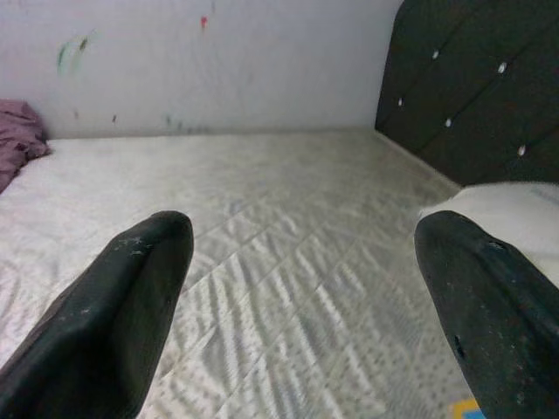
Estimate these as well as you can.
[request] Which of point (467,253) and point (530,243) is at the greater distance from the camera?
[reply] Point (530,243).
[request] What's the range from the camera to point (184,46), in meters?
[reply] 1.19 meters.
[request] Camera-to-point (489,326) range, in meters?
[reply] 0.07 meters.
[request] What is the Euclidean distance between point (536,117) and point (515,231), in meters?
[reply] 0.38 meters.
